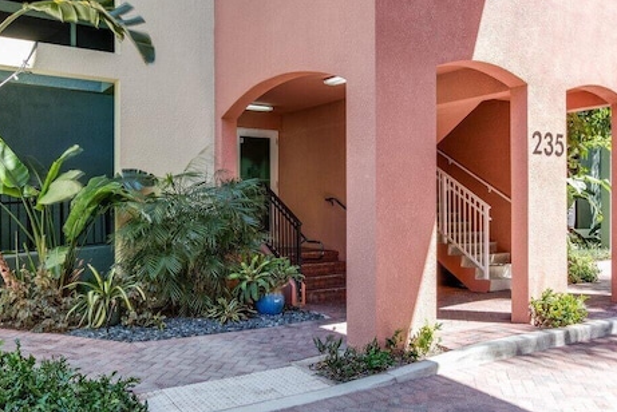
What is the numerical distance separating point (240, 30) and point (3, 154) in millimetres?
3683

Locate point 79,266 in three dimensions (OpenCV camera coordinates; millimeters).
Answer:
(-3089, 822, 7961)

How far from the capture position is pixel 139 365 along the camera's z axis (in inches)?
225

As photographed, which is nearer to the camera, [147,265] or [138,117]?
[147,265]

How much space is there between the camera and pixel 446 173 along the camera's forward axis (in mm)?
11357

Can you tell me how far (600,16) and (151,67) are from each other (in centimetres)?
654

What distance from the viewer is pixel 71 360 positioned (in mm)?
5815

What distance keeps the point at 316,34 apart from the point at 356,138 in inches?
62.6

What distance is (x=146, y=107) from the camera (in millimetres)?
8875

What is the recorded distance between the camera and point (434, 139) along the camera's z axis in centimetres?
629

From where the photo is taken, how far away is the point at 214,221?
768 centimetres

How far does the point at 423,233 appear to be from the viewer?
244 inches

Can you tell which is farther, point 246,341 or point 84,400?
point 246,341

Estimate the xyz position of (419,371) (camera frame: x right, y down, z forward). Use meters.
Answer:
(1.05, 1.56, 5.58)

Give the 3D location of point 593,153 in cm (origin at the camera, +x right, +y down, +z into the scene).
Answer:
(815, -151, 1694)

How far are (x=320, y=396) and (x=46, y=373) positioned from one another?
2159 mm

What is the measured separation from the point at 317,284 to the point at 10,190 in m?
4.77

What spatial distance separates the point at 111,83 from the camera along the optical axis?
881 cm

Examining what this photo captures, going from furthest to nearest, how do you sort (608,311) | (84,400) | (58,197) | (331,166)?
(331,166), (608,311), (58,197), (84,400)

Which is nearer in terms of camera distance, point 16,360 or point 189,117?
point 16,360

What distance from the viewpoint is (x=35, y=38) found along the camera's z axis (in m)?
8.81

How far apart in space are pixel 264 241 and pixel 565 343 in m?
4.12

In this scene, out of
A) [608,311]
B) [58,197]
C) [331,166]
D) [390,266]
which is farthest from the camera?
[331,166]
